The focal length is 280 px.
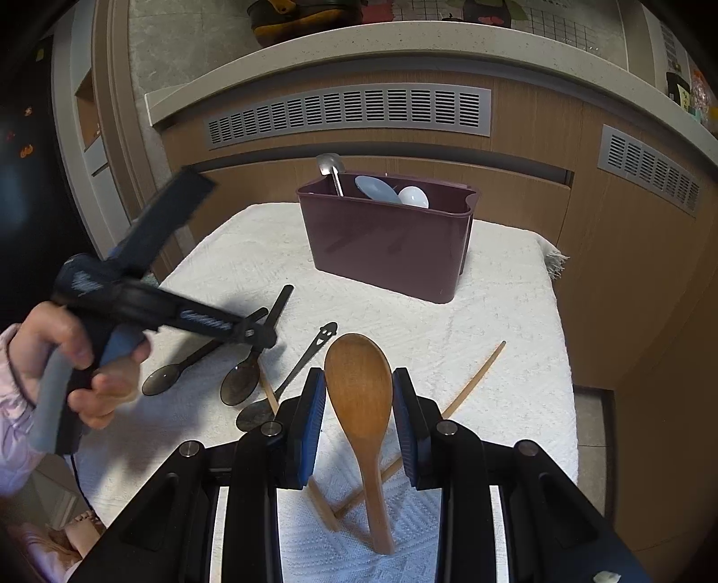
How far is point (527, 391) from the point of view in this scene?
0.195 meters

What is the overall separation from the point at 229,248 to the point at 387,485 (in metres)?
0.401

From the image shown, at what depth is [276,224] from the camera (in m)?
0.451

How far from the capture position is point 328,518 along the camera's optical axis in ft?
0.463

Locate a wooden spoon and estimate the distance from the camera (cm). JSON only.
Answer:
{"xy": [359, 395], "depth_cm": 10.7}

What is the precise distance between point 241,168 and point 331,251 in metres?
0.395

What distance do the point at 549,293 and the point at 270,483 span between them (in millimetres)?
344

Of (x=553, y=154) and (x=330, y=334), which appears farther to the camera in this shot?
(x=553, y=154)

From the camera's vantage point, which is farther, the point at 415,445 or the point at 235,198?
the point at 235,198

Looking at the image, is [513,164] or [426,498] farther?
[513,164]

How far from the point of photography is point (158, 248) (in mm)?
126

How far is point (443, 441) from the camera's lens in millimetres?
71

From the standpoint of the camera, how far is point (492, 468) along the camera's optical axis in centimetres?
6.2

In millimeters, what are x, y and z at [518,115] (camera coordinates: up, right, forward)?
(281, 238, 285)

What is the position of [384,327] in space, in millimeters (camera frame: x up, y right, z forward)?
(-22, 26, 265)

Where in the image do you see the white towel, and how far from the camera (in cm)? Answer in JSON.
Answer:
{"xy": [515, 314], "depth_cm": 26.0}

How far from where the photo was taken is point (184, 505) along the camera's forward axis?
4.2 cm

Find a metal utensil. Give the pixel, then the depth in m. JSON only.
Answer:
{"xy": [332, 168], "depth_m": 0.317}

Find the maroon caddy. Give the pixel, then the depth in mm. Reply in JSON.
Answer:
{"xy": [385, 237], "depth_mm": 260}

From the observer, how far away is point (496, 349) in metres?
0.231

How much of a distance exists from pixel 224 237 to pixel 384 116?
1.116 ft
